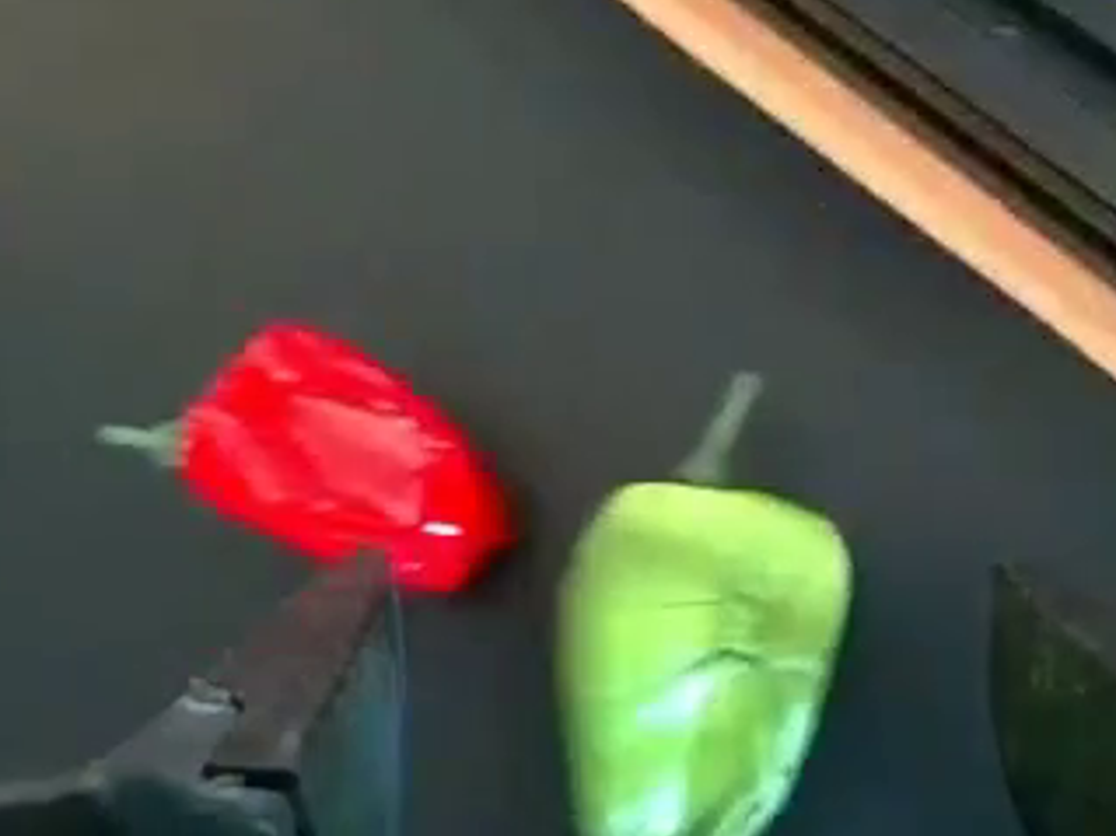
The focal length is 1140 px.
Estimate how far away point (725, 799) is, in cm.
11.5
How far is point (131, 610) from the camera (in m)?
0.153
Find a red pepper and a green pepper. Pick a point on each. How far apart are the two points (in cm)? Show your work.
Red pepper: pixel (330, 463), depth ~ 12.9 cm
Green pepper: pixel (701, 666), depth ~ 11.4 cm
Gap across the image ~ 4.6 cm
Depth gap = 12.9 - 11.4 = 1.5 cm
Straight-line distance = sqrt(gap across the image**2 + depth gap**2) = sqrt(4.6**2 + 1.5**2) = 4.8 cm
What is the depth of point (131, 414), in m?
0.158
